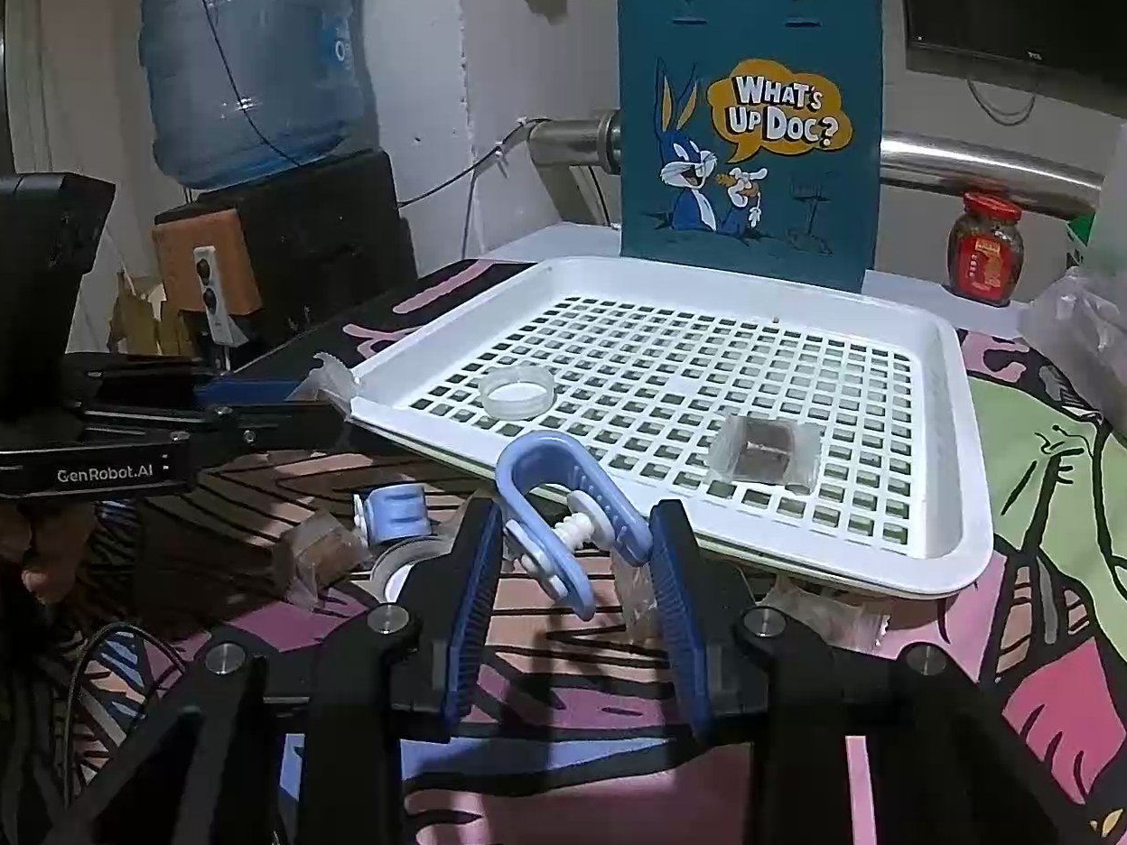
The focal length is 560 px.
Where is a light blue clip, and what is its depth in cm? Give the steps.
Position in the image: (534, 459)
Endpoints: (520, 556), (610, 478)
Span in pixels = sqrt((610 - 520)**2 + (556 - 478)**2) = 119 px
Real span ~ 2.6 cm
Distance from the camera = focal length * real span / span in pixels = 560 * 2.6 / 119 = 12.2 cm
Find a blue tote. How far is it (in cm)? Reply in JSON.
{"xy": [749, 85], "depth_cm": 45.7}
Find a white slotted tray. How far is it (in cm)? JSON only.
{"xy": [649, 349], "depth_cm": 35.5}
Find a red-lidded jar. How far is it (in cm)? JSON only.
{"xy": [985, 244], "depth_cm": 40.9}
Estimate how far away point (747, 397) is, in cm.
29.5
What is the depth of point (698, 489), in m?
0.231
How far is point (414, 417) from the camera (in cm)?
24.8
